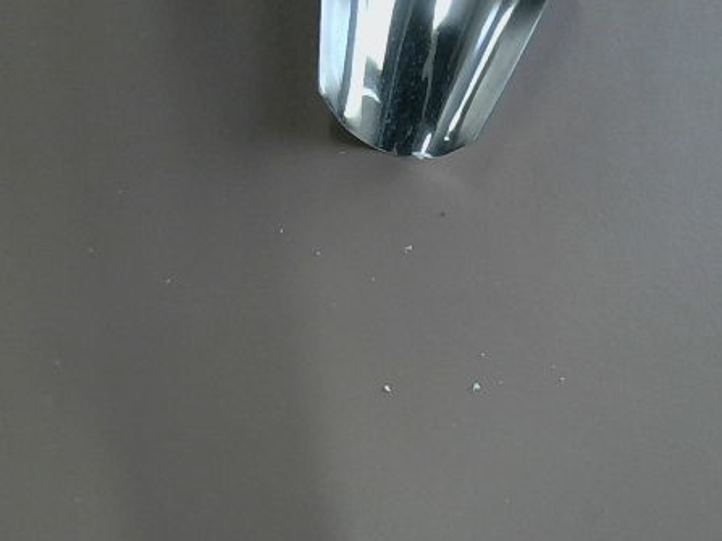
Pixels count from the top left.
Q1. What depth would a depth sensor at the camera report for the metal scoop seen at (430, 36) (inches)? Number only.
A1. 12

Q2. the depth at point (604, 351) (inches)? Number only.
A2. 13

Q3. the camera and point (654, 530) less than 5 in apart?
A3. no

